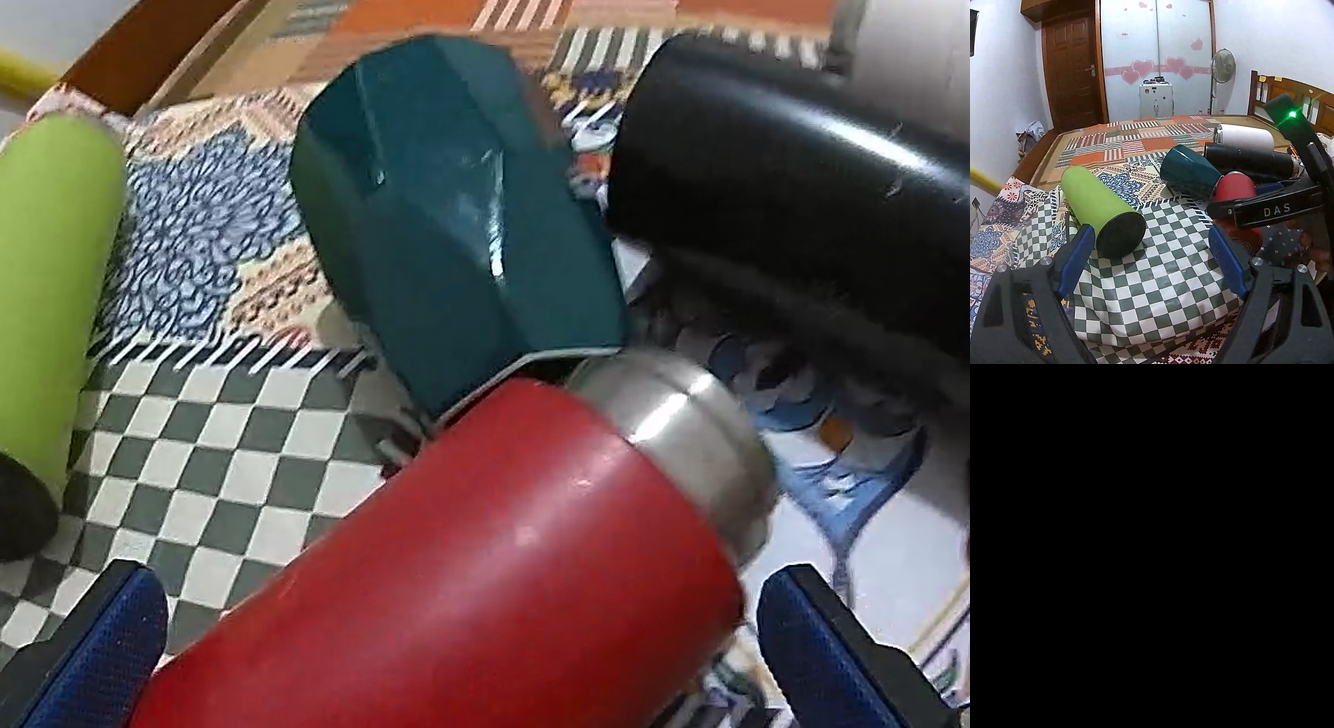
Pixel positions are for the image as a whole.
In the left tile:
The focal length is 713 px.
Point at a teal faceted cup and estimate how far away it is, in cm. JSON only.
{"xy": [459, 236], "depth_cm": 13.2}
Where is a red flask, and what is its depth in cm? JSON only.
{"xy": [435, 650], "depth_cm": 8.9}
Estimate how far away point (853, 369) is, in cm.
15.7
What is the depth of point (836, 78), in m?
0.136
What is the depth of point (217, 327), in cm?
22.3
